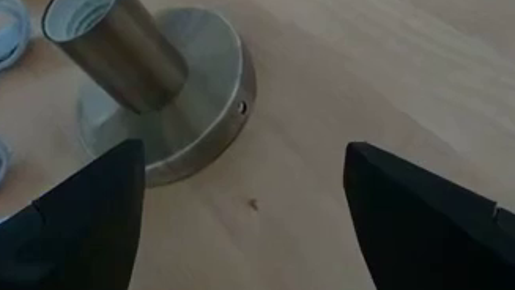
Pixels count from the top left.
If the round disc drifted to the left in the image and the cylinder at (101, 27) didn't move, would the two get closer horizontally?
Yes
Is the horizontal gap from the cylinder at (101, 27) to the right edge bigger than half the image width?
Yes
In a top-to-bottom list of what's in the photo, would the cylinder at (101, 27) be placed ahead of the round disc?
Yes
